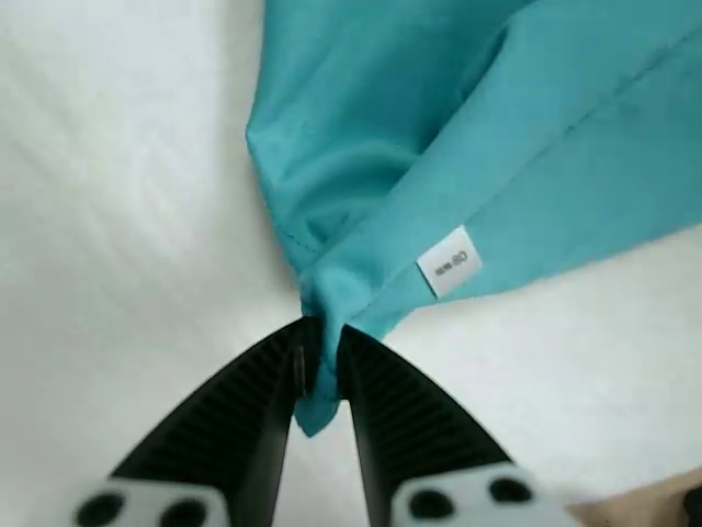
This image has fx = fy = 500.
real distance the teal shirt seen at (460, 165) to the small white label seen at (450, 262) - 0.029 m
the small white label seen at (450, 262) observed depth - 0.148 m
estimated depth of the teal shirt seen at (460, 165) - 0.137 m
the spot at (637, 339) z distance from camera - 0.162 m
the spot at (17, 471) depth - 0.197 m
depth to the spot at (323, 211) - 0.145 m
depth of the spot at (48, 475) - 0.197 m
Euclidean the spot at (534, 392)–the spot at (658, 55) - 0.109 m
